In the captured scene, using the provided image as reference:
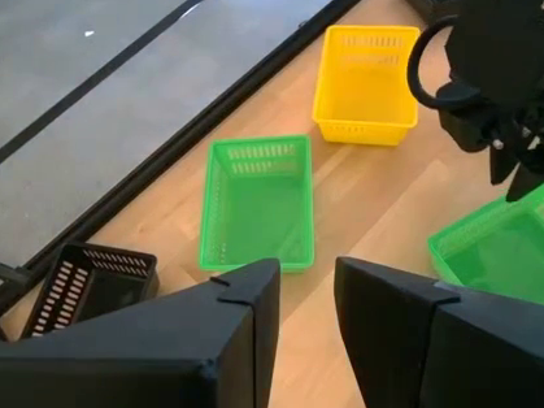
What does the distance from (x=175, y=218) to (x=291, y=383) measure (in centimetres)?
22.5

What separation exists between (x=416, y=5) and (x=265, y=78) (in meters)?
0.24

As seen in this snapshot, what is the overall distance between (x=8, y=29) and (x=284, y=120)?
2.17 metres

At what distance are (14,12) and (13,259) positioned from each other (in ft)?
4.70

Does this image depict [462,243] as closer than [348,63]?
Yes

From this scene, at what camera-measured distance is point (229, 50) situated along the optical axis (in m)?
1.82

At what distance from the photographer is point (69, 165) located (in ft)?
5.25

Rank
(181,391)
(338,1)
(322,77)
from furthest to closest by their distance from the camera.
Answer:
(338,1)
(322,77)
(181,391)

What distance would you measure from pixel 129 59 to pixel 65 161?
22.12 inches

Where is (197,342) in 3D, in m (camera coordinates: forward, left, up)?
(0.049, 0.009, -0.016)

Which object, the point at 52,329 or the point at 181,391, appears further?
the point at 52,329

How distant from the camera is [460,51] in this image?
9.83 inches

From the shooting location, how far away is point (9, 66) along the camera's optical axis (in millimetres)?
1928

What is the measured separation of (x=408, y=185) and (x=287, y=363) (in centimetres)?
23.5

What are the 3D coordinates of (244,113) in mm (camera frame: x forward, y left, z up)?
(556, 36, 119)

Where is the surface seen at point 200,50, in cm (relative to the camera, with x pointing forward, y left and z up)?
(183.9, 31.3, 67.2)

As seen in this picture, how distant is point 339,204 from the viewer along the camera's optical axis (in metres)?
0.48

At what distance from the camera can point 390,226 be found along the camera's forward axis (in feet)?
1.50

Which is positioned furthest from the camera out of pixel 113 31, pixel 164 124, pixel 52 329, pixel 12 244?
pixel 113 31

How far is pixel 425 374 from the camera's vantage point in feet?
0.21

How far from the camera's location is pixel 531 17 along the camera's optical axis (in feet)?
0.71

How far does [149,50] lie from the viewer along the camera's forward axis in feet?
6.16

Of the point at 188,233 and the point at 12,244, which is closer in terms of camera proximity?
the point at 188,233
